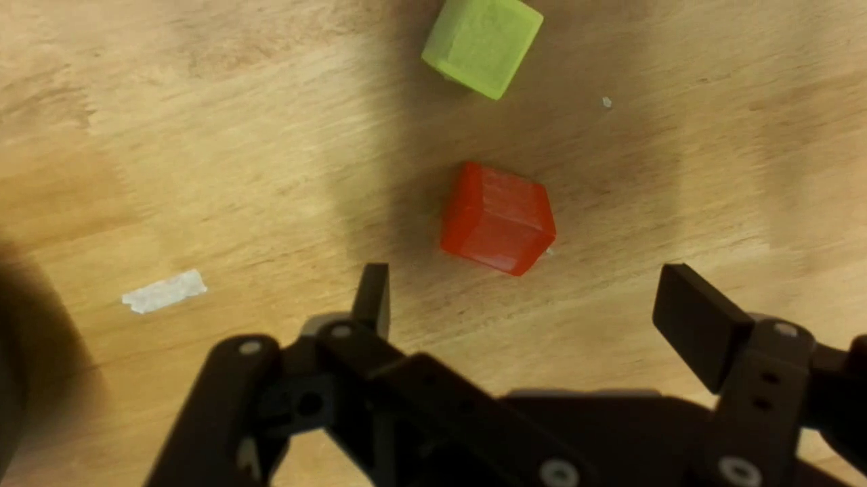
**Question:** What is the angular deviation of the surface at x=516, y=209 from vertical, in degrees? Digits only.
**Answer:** 16

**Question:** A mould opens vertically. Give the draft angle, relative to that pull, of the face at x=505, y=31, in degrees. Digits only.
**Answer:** 86

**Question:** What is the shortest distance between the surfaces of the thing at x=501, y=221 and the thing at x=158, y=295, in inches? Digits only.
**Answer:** 4.6

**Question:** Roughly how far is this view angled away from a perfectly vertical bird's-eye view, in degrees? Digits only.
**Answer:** 20

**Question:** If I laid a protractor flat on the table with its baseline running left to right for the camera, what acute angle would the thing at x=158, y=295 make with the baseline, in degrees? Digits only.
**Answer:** 20

